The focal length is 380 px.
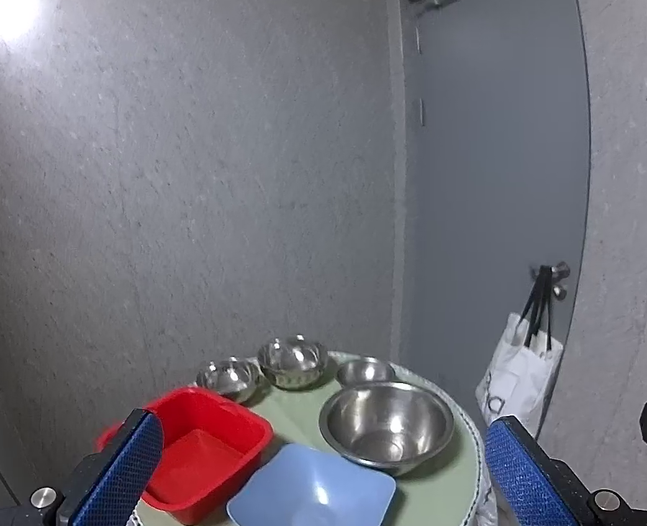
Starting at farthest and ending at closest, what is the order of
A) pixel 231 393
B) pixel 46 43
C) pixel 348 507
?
pixel 46 43 > pixel 231 393 > pixel 348 507

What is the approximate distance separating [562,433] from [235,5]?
2.06 meters

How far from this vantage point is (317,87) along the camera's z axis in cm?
154.2

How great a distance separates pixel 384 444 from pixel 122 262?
1.12 m

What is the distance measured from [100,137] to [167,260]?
526 millimetres

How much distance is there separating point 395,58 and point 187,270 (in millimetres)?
1359

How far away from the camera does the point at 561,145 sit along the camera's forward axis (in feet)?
3.59

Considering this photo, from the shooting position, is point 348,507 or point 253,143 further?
point 253,143

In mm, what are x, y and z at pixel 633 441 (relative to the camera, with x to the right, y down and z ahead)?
(1001, 539, 858)

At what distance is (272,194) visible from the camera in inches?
60.19

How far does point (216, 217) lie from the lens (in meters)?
1.43

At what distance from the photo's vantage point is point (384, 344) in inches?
78.52

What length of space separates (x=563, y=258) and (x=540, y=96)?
1.877 ft

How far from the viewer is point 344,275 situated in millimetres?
1777

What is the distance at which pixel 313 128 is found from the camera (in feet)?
5.14

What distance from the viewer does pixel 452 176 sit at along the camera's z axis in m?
1.61

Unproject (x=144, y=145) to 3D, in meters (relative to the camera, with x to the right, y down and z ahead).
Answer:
(-0.635, -0.435, 1.253)

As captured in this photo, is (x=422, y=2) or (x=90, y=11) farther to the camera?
(x=422, y=2)

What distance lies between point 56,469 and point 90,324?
0.79 meters

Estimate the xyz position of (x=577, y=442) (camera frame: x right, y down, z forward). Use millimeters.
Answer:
(914, 613, 1067)

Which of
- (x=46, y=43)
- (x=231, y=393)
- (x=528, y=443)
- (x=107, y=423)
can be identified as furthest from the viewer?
(x=107, y=423)

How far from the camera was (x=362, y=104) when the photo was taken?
1.67 metres

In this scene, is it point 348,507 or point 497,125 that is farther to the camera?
point 497,125
